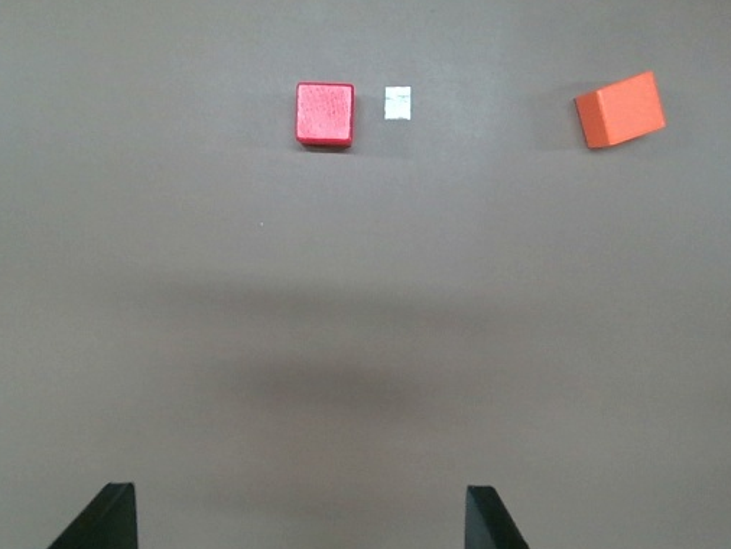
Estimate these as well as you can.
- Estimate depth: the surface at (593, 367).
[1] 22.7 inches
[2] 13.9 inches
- [1]
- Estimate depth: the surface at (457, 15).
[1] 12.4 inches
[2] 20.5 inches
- [2]
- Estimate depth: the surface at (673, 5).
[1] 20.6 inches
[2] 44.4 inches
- [1]
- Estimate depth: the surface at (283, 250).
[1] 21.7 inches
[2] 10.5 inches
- [1]
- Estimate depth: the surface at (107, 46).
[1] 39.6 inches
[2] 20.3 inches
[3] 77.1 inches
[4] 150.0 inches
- [2]
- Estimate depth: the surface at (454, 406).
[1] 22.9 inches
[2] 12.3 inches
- [1]
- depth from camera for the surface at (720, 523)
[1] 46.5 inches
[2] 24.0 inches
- [2]
